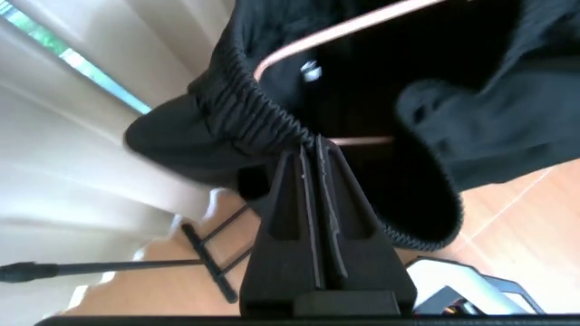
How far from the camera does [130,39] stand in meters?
0.57

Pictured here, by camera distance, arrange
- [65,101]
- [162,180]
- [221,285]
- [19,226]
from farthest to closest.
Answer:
[221,285] → [162,180] → [19,226] → [65,101]

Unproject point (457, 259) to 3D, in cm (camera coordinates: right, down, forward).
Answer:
(66.9, 37.8, 114.9)

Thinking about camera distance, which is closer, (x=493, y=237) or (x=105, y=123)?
(x=105, y=123)

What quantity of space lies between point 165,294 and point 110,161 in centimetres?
80.7

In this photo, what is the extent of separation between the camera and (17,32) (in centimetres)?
44.2

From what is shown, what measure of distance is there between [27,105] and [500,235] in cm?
148.8

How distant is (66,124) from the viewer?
61.5 cm

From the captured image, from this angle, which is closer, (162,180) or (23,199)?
(23,199)

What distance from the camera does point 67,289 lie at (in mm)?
1194

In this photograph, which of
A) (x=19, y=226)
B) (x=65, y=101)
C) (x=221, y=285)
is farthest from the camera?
(x=221, y=285)

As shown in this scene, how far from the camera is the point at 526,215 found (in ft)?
3.77

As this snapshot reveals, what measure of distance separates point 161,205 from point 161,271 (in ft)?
1.57

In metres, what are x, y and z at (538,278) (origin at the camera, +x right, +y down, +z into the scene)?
(0.935, 0.428, 1.085)

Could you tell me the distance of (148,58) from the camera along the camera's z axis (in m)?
0.63

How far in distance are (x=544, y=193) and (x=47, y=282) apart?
189.0 cm

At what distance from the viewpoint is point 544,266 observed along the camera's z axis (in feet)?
3.58

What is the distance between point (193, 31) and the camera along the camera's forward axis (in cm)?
62.7

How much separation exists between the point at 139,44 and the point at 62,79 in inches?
5.95

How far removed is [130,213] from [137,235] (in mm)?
200

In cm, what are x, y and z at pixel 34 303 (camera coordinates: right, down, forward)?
(-93.9, 53.1, 111.4)

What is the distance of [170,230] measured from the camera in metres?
1.35

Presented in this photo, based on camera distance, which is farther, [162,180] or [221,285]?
[221,285]
